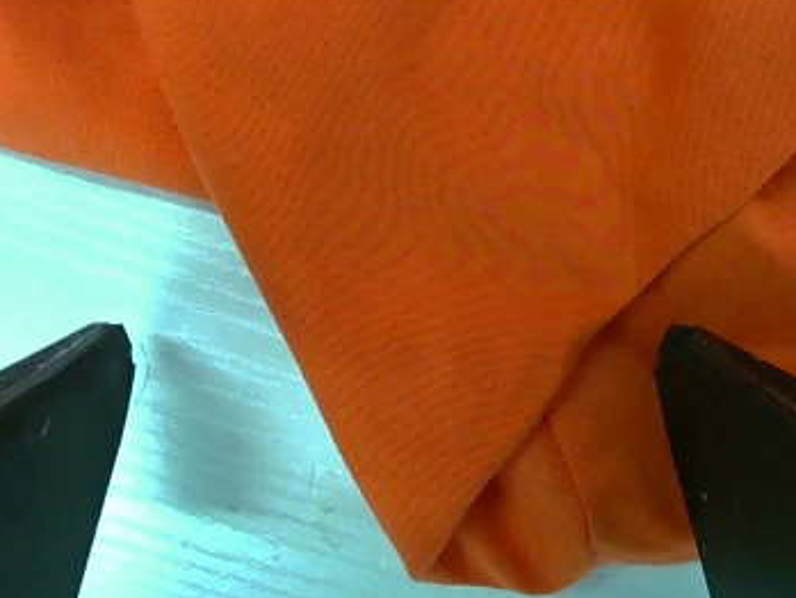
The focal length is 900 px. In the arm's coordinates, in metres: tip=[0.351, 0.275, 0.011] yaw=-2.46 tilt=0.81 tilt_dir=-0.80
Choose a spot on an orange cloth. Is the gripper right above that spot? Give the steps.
Orange cloth: pixel (566, 17)
Spot straight below the gripper: (389, 345)
Gap right in the image ~ 0.029 m
Gap up in the image ~ 0.053 m
Image right, in the arm's axes = (cos(yaw), sin(yaw)) = (cos(-2.46), sin(-2.46)) = (-0.777, -0.630)
Image up, in the arm's axes = (-sin(yaw), cos(yaw)) = (0.630, -0.777)
Move = gap right * image right + gap up * image up = 0.029 * (-0.777, -0.630) + 0.053 * (0.630, -0.777) = (0.011, -0.059) m
New position = tip + move = (0.351, 0.275) + (0.011, -0.059) = (0.362, 0.216) m
Length of the move = sqrt(0.011**2 + (-0.059)**2) = 0.060 m
Lined up (within 0.02 m)? 0.060 >= 0.02, so no
